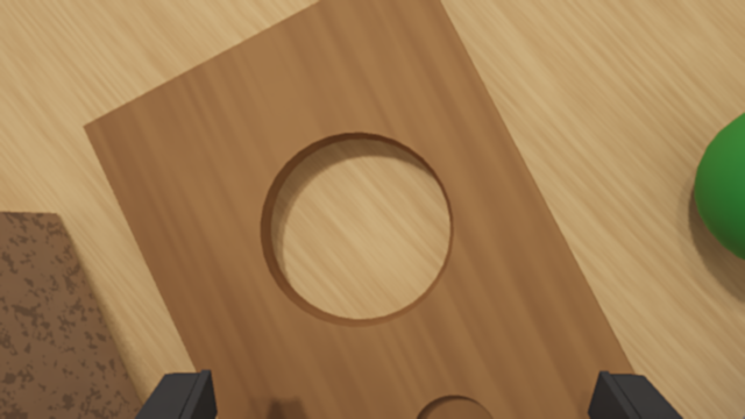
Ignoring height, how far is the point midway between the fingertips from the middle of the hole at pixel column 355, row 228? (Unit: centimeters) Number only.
4
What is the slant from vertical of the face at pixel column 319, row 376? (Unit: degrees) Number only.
90
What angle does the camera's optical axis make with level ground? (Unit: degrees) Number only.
86
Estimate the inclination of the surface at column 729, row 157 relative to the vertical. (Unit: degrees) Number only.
13
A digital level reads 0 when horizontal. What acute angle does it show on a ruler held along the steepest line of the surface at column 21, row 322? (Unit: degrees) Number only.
90
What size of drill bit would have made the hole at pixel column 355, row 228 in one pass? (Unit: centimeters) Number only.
5
